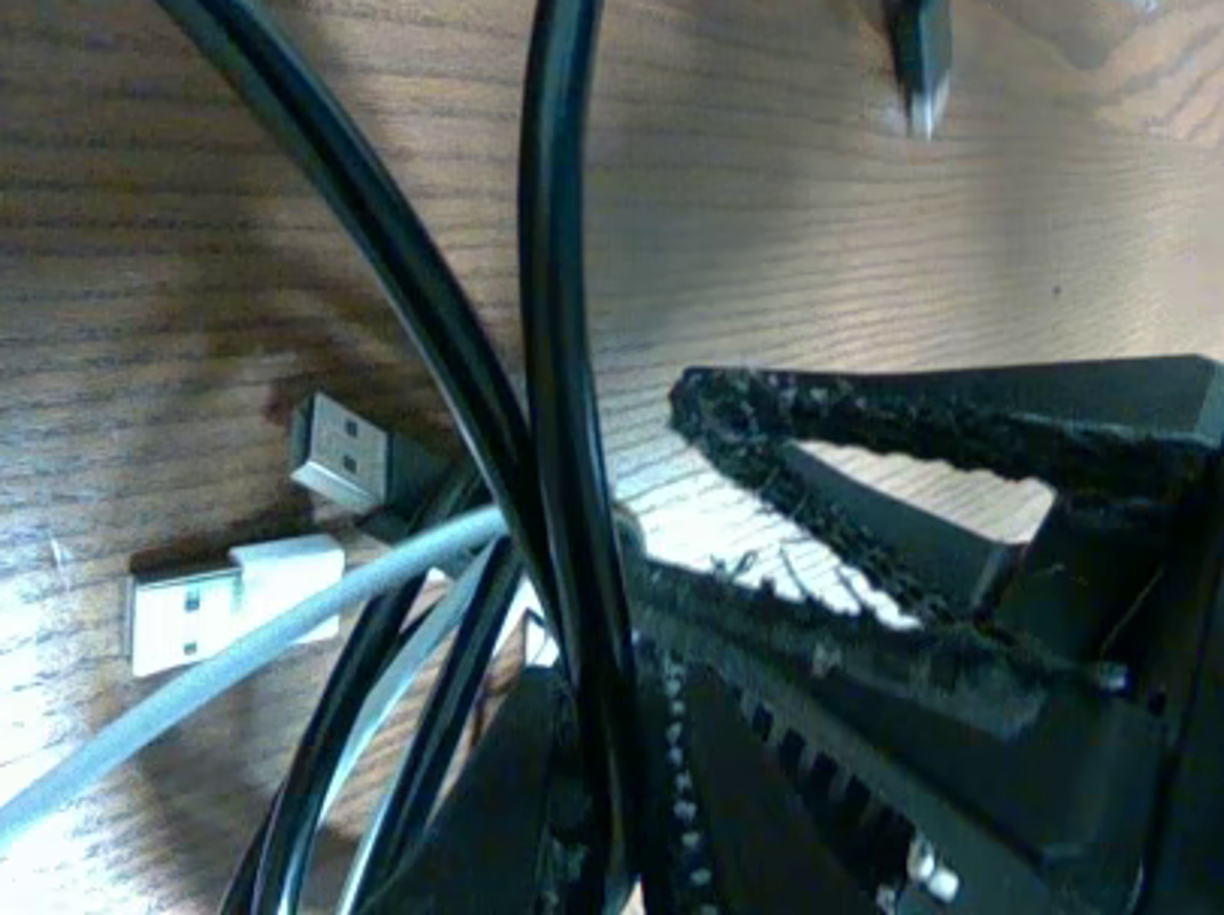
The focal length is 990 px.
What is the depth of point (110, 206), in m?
0.10
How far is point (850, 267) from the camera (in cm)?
23.7
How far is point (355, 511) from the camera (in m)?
0.14
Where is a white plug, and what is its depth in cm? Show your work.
Location: (204, 608)
Edges: (127, 631), (341, 568)
Span in the image = sqrt((341 - 127)^2 + (631 - 568)^2) = 223 px
Real span: about 2.8 cm
Distance = focal length * real span / span in the image = 990 * 2.8 / 223 = 12.4 cm
